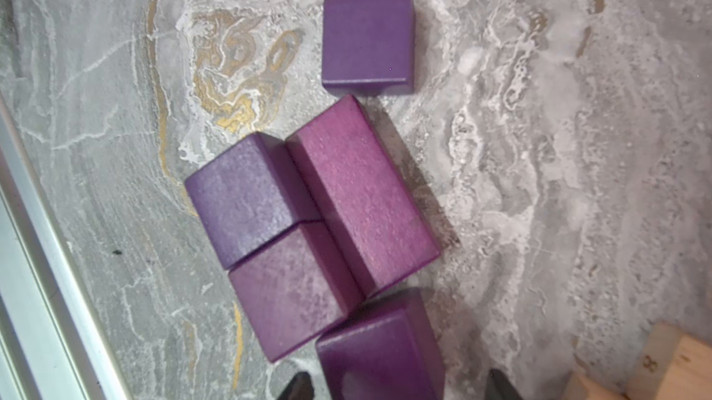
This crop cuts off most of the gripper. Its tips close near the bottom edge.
(1) Determine the displacement, expressed in the gripper frame, that brings the fingertips to the loose purple cube at (379, 366). I need it in inches.
Solution: 0.2 inches left, 0.1 inches up and 0.2 inches forward, gripper frame.
